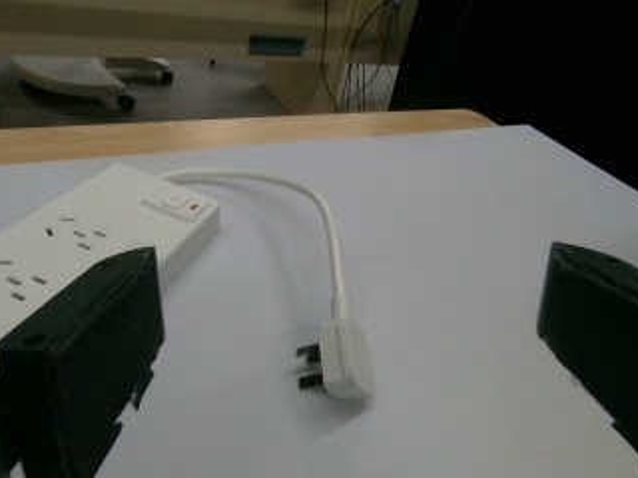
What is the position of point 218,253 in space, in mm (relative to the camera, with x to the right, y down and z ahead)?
(-69, 10, 295)

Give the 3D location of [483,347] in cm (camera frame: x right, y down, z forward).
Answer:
(10.6, 7.1, 28.3)

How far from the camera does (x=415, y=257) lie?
1.117ft

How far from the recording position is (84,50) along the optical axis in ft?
4.028

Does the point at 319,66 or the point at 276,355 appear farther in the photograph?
the point at 319,66

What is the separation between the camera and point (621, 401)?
75mm

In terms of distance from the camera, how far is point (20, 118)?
1.483 meters

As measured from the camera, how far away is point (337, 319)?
0.224m

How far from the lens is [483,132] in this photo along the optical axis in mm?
584

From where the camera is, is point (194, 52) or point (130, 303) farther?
point (194, 52)

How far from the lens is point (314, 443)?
21.0cm

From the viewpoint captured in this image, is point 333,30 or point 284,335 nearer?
point 284,335

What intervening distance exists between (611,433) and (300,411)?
0.183 m

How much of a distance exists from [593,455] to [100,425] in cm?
26.7

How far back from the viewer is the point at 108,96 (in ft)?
5.382

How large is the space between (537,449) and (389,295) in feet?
0.396

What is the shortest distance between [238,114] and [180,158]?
159.5 centimetres

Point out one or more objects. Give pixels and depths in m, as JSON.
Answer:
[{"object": "strip", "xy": [32, 263], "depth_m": 0.221}, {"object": "plug", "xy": [341, 361], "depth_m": 0.208}]
